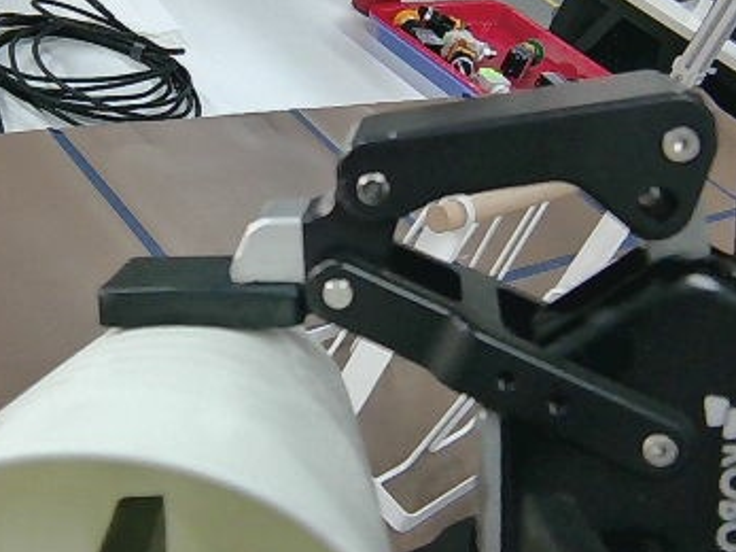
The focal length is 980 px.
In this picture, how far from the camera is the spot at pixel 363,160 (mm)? The depth is 165mm.
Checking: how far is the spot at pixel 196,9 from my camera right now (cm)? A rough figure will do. Estimated at 114cm.
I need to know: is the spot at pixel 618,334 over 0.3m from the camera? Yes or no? no
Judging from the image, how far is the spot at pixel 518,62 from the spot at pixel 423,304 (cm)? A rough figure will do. Around 119cm, point to point.
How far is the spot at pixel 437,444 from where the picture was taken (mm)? Looks like 603mm.
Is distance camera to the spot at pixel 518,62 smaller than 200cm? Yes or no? yes
